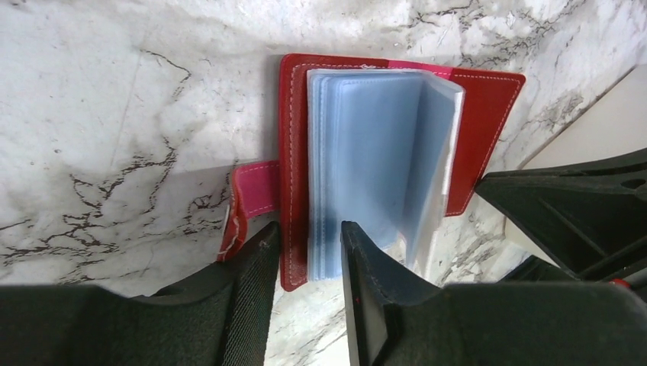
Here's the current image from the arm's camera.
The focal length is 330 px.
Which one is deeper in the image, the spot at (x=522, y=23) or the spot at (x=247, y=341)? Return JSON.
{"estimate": "spot at (x=522, y=23)"}
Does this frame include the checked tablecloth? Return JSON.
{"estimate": false}
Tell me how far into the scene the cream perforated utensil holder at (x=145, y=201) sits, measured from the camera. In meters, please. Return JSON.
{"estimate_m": null}
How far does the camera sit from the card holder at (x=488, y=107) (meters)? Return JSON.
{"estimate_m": 0.191}
